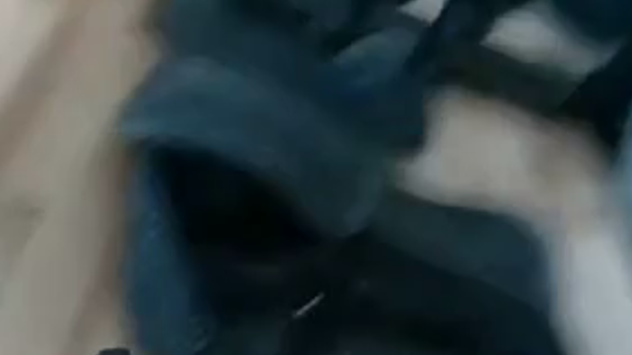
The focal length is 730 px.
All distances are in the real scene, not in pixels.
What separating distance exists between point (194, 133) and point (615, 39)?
0.169 meters

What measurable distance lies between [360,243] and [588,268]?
0.197 m

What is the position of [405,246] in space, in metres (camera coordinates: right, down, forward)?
(0.043, 0.035, 0.375)

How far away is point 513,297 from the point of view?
0.375 meters

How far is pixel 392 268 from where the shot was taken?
0.361 metres

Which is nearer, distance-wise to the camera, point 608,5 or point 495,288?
point 608,5

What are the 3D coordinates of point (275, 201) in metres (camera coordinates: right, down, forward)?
(-0.020, 0.011, 0.350)

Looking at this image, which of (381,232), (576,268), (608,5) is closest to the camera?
(608,5)

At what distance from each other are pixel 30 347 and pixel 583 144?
479 millimetres

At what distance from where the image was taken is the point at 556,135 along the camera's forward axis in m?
0.618

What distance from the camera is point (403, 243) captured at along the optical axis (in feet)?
1.232

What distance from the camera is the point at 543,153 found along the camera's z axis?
0.586 m

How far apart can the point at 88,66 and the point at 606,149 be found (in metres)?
0.391

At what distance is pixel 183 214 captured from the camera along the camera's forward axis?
0.336m

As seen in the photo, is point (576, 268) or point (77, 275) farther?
point (576, 268)

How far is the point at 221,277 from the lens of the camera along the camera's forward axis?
12.86 inches

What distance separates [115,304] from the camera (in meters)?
0.307

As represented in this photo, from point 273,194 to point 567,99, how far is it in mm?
353

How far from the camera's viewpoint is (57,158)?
1.182ft

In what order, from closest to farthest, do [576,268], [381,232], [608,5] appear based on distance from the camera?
[608,5]
[381,232]
[576,268]

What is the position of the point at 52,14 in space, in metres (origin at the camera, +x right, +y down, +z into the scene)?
(-0.168, -0.105, 0.456)

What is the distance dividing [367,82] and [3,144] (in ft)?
0.600
